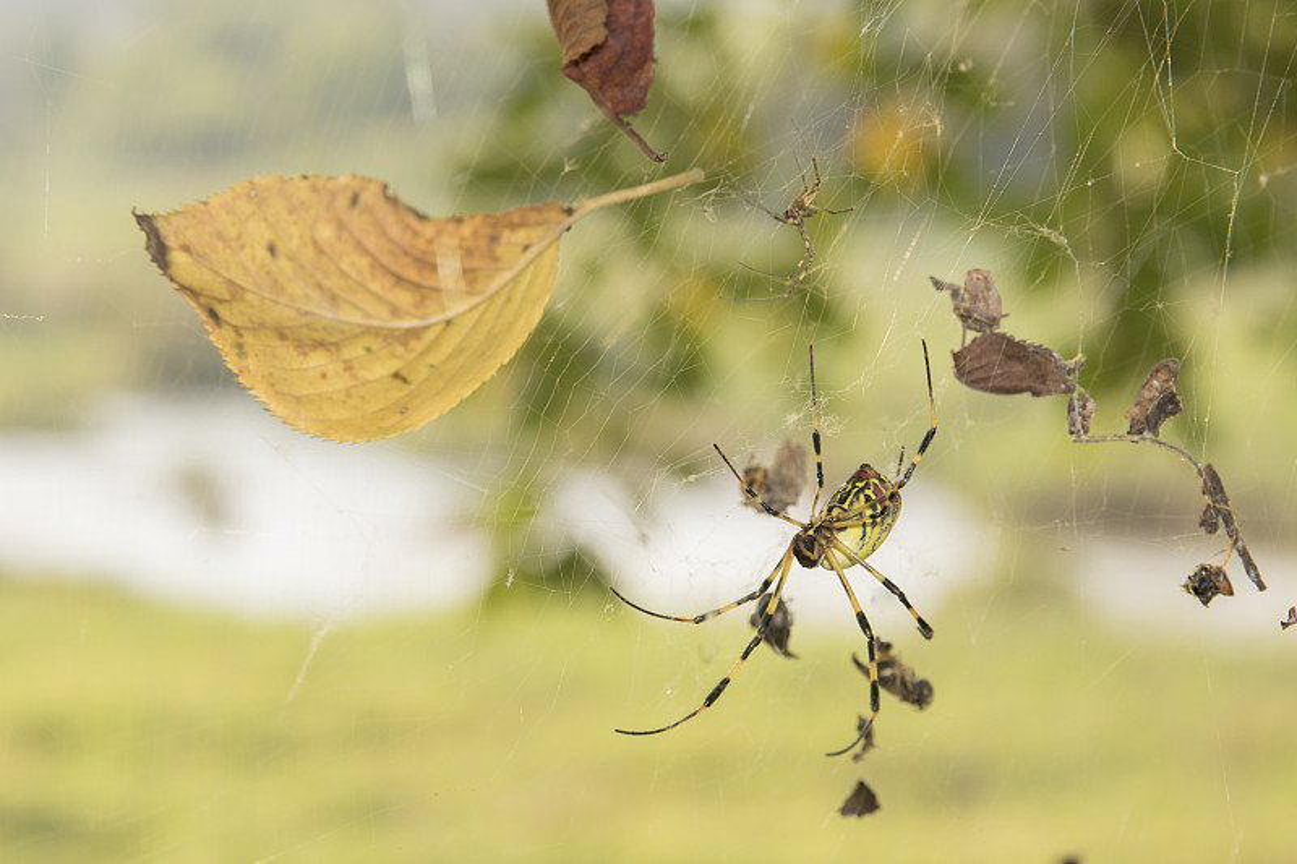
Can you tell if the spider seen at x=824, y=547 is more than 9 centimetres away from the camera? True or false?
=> true
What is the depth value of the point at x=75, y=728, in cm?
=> 21.9 centimetres
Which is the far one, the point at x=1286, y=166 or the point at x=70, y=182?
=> the point at x=1286, y=166
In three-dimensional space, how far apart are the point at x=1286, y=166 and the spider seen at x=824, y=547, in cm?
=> 9.7 centimetres
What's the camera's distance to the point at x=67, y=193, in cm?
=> 17.2 centimetres
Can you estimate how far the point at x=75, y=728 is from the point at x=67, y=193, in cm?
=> 10.1 centimetres
